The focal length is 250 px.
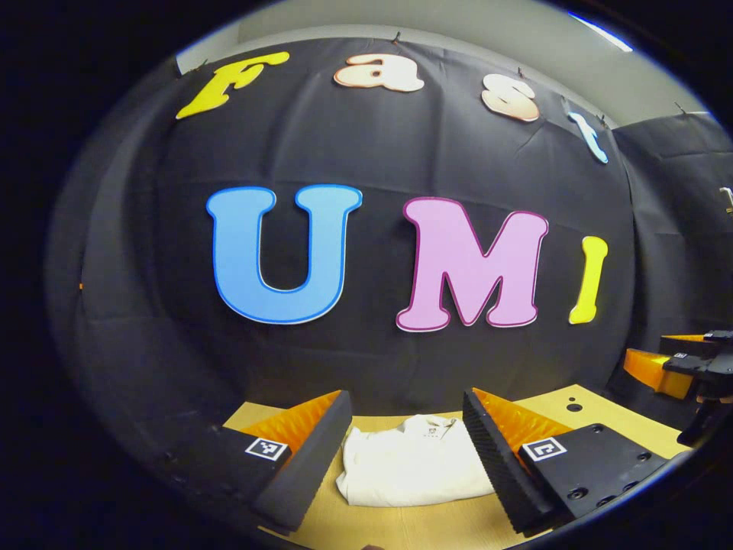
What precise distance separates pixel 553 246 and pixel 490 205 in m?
0.215

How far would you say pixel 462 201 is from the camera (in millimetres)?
480

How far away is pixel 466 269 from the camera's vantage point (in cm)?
48.6

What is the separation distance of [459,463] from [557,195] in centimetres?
78.6

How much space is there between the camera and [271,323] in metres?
0.511

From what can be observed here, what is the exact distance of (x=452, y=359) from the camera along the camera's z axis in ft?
1.714

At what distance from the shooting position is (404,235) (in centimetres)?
48.8

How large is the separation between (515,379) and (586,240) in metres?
0.499

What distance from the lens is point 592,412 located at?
14.60 inches

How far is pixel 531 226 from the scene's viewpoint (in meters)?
0.476

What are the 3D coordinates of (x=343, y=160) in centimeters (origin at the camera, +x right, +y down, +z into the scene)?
(-5.8, -27.7, 47.4)

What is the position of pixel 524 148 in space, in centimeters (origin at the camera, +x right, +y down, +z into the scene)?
(39.8, -39.2, 46.5)

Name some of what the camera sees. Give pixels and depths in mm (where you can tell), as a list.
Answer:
- wooden desk (611, 421)
- black booth wall (379, 153): 473 mm

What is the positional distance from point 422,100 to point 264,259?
576mm

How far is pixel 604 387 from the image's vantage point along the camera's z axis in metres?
0.512
